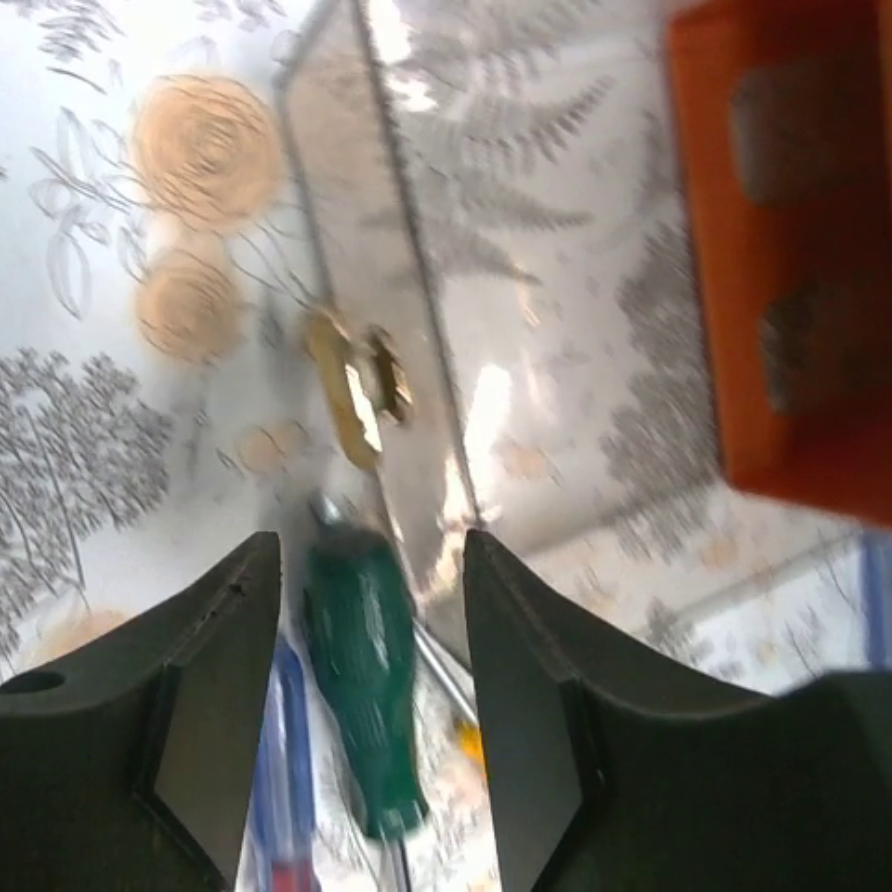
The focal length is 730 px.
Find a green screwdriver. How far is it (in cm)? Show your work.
Pixel: (359, 612)
Endpoints: (352, 526), (373, 839)
Apparent size = sqrt((373 - 352)^2 + (839 - 526)^2) = 314 px
True size ≈ 9.3 cm
Distance from the camera = focal length * true size / apparent size = 730 * 9.3 / 314 = 21.6 cm
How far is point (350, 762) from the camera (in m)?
0.213
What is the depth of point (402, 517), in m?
0.226
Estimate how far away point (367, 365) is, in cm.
17.6
